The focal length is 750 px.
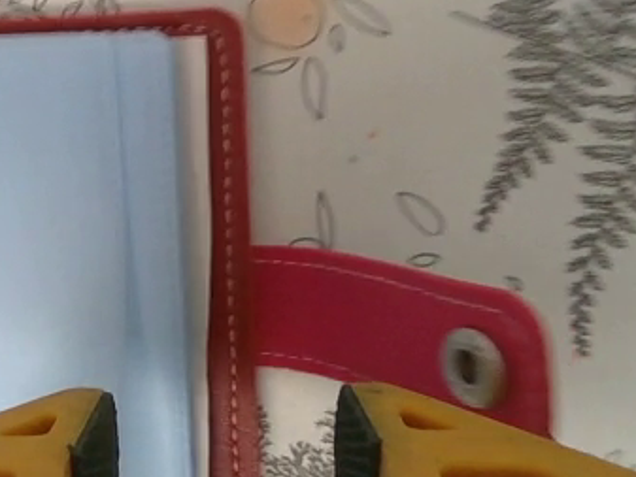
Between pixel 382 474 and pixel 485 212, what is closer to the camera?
pixel 382 474

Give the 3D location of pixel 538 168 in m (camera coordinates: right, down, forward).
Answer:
(0.037, -0.012, 0.132)

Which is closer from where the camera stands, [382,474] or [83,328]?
[382,474]

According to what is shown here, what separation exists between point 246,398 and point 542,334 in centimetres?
5.3

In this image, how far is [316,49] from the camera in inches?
4.98

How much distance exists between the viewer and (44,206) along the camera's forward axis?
12.4 centimetres

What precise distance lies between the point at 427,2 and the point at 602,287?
0.058 m

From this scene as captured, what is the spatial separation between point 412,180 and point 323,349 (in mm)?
34

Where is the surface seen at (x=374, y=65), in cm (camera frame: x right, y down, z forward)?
(1.0, -3.0, 12.7)

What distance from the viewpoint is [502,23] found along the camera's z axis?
0.417ft

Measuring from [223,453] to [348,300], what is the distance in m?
0.036

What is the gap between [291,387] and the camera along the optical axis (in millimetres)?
138

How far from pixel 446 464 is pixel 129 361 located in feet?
0.234

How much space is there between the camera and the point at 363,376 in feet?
0.445

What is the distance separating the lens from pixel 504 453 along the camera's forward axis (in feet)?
0.257

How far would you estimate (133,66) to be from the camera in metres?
0.123

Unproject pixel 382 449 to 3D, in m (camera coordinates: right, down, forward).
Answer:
(0.006, 0.021, 0.078)

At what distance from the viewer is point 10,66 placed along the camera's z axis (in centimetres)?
12.0

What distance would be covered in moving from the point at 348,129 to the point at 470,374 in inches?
1.87

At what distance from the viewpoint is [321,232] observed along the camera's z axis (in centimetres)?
13.2
